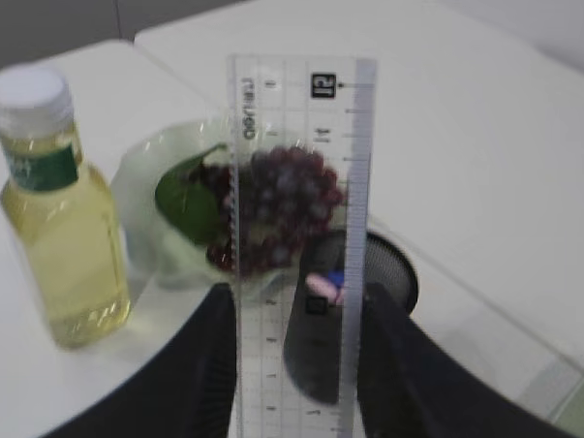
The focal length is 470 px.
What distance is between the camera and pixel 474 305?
0.437 m

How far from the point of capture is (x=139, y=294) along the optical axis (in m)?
0.411

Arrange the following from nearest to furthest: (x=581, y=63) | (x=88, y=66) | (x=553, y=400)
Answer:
(x=553, y=400), (x=88, y=66), (x=581, y=63)

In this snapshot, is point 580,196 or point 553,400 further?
point 580,196

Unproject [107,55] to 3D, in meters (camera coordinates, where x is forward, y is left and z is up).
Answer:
(0.670, 0.261, 0.231)

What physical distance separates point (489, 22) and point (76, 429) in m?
1.005

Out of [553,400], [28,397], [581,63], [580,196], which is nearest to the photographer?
[28,397]

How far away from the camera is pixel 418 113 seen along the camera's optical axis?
0.649 m

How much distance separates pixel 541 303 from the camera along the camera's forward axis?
0.448 metres

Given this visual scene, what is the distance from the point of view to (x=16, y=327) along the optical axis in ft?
1.252

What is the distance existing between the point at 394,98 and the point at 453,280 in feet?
1.038

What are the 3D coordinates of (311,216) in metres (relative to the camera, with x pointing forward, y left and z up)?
(0.113, -0.005, 0.001)

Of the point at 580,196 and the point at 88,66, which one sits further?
the point at 88,66

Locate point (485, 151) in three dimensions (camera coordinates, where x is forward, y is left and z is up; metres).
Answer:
(0.605, -0.248, 0.086)

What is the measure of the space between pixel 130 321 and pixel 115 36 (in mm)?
874

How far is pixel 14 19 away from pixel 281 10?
1.659 feet

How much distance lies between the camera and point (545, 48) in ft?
2.769

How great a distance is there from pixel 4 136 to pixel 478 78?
0.682 meters

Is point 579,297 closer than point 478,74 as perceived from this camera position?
Yes

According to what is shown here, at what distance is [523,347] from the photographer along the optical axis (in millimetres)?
414

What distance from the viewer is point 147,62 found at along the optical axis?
66.8 cm

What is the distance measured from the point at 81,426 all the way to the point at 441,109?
2.186 feet

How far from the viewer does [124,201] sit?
0.417 m
